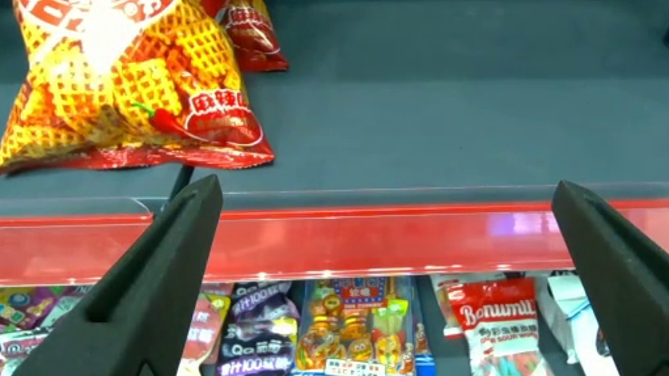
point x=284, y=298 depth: 621 mm.
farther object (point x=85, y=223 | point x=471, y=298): Point x=471, y=298.
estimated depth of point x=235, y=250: 239 mm.
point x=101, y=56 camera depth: 235 mm.
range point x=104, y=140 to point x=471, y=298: 525 mm.
